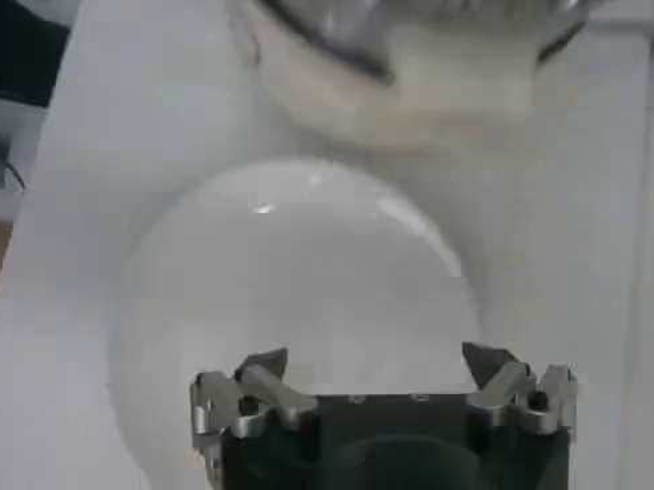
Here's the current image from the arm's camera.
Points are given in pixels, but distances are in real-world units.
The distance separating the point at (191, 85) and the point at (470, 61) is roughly 27.4 cm.
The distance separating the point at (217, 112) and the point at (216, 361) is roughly 22.3 cm.
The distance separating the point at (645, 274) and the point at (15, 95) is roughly 103.6 cm.
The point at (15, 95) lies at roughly 83.4 cm from the camera.
